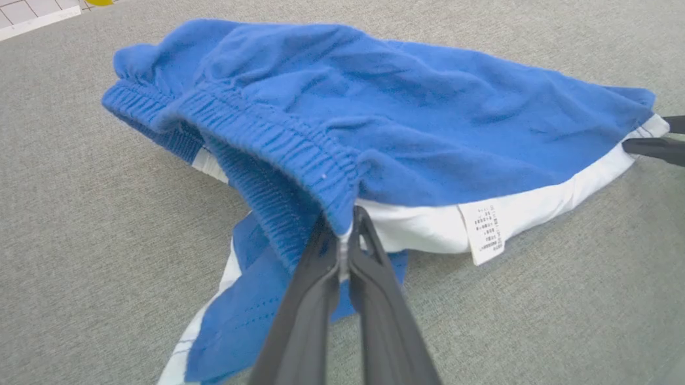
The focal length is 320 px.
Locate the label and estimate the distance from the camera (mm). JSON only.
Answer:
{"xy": [484, 232], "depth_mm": 146}

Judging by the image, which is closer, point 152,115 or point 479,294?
point 152,115

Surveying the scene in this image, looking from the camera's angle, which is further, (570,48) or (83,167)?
(570,48)

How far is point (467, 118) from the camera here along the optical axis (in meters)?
0.195

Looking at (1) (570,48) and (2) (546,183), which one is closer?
(2) (546,183)

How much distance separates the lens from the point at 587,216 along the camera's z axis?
20.9cm

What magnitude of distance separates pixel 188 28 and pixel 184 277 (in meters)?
0.127

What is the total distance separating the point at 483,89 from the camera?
0.195 meters

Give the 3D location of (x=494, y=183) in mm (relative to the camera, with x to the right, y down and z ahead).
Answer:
(72, -5, 155)

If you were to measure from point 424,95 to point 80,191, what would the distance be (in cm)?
20.9

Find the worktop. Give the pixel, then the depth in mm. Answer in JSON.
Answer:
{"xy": [12, 200], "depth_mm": 175}

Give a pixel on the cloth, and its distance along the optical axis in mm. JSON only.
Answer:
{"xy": [371, 101], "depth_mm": 175}

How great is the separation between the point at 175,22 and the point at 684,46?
48.2cm

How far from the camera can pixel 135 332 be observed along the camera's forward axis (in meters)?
0.150

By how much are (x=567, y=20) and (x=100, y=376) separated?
0.441 meters

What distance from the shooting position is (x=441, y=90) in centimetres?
18.5

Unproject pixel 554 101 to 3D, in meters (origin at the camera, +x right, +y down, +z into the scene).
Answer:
(0.141, -0.061, 0.215)

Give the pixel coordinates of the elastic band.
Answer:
(279, 146)

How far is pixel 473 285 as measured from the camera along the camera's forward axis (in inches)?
7.15

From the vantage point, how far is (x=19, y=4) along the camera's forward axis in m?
0.579

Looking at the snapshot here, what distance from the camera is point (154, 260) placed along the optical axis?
166mm
